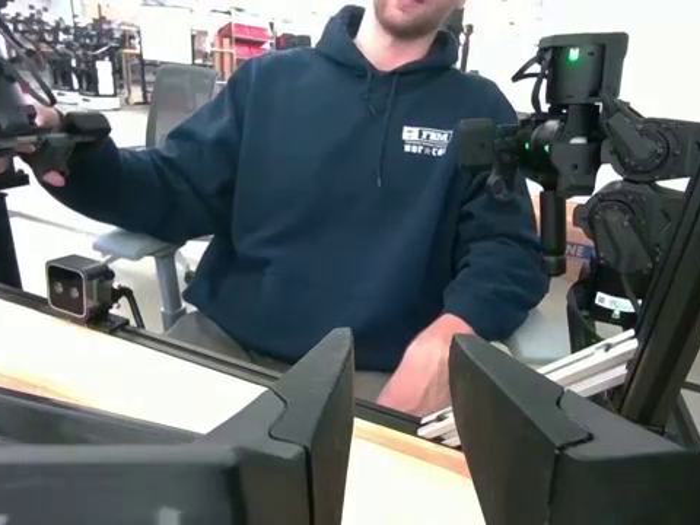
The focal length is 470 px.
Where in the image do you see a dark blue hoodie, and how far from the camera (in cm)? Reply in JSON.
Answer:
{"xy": [356, 190], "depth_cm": 66.6}

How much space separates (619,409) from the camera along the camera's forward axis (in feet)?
0.847

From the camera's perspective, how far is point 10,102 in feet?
1.466

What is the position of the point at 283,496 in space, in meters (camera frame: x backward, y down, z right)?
(-0.046, 0.023, -0.006)

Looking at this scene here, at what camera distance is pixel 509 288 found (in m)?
0.655

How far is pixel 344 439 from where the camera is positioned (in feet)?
0.284

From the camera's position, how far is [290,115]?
672mm

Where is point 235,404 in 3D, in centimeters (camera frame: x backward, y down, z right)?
(-34.1, 10.3, -8.3)

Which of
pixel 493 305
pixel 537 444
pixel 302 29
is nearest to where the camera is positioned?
pixel 537 444

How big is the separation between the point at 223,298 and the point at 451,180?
15.71 inches

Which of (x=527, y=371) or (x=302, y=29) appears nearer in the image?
(x=527, y=371)

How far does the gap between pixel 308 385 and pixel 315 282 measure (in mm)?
622

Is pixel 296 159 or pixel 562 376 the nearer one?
pixel 562 376

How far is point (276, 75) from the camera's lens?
2.253 feet

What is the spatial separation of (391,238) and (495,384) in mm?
608

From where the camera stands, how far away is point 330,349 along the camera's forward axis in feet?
0.304

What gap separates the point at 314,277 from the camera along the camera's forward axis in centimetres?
69.6

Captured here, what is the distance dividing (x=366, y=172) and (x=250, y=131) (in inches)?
7.24
